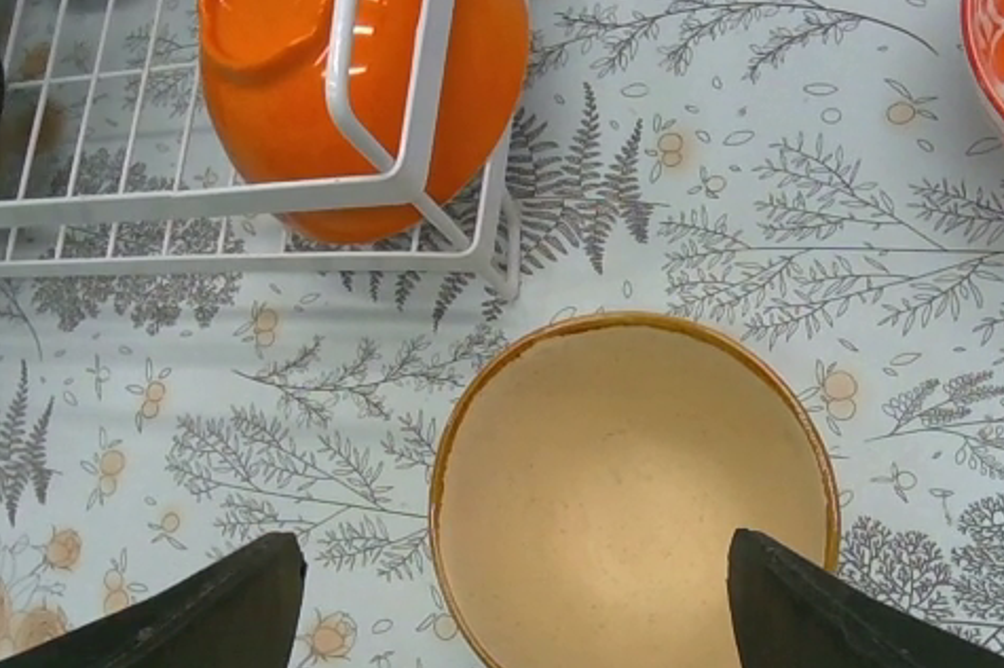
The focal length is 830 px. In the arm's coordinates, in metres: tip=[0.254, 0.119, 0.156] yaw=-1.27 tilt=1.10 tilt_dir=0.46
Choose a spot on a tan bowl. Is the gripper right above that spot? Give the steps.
Tan bowl: pixel (611, 451)
Spot straight below the gripper: (643, 580)
Gap right in the picture ~ -0.004 m
Gap up in the picture ~ 0.039 m
Picture right, in the arm's axes = (cos(yaw), sin(yaw)) = (cos(-1.27), sin(-1.27)) = (0.296, -0.955)
Picture up, in the arm's axes = (-sin(yaw), cos(yaw)) = (0.955, 0.296)
Move = gap right * picture right + gap up * picture up = -0.004 * (0.296, -0.955) + 0.039 * (0.955, 0.296) = (0.036, 0.015) m
Goal = tip + move = (0.254, 0.119) + (0.036, 0.015) = (0.290, 0.134) m
Distance to move = sqrt(0.036**2 + 0.015**2) = 0.039 m
Lined up (within 0.02 m)? 0.039 >= 0.02, so no
